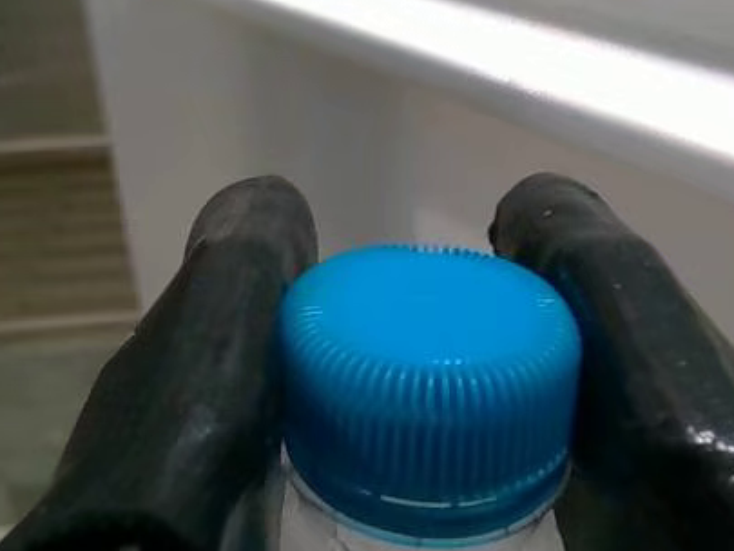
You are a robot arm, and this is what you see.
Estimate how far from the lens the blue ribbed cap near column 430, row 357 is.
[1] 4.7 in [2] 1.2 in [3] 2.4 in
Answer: [3]
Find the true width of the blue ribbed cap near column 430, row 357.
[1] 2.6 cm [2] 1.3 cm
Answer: [1]
